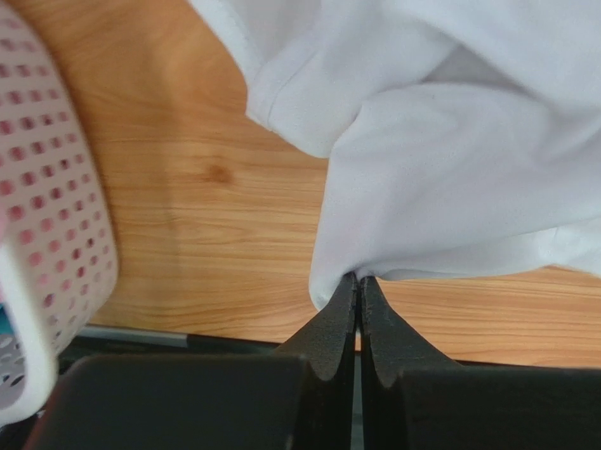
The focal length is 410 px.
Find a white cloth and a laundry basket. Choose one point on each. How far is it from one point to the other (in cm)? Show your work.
White cloth: pixel (528, 125), depth ≈ 18.2 cm
Laundry basket: pixel (15, 130), depth ≈ 18.1 cm
Gap in the image plane ≈ 22.8 cm
Depth gap = 18.2 − 18.1 = 0.1 cm
Total distance = √(gap in the image plane² + depth gap²) = √(22.8² + 0.1²) = 22.8 cm
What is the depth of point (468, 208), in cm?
19.5
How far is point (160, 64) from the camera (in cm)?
20.6
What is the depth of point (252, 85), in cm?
19.2
